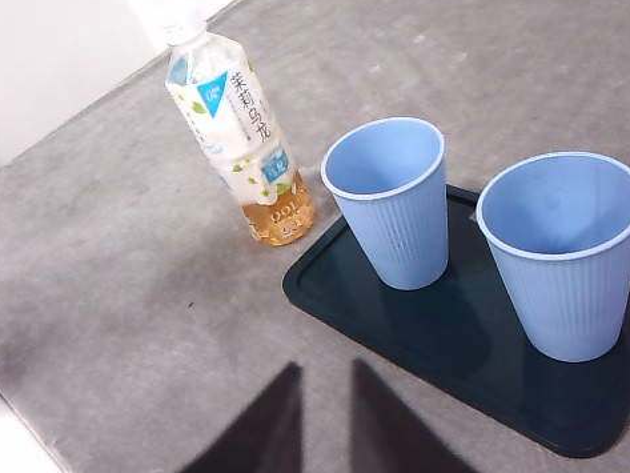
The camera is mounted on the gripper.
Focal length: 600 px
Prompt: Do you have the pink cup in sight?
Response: No.

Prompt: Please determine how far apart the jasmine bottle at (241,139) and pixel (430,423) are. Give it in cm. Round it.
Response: 23 cm.

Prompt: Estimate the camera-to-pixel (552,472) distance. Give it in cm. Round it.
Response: 32 cm.

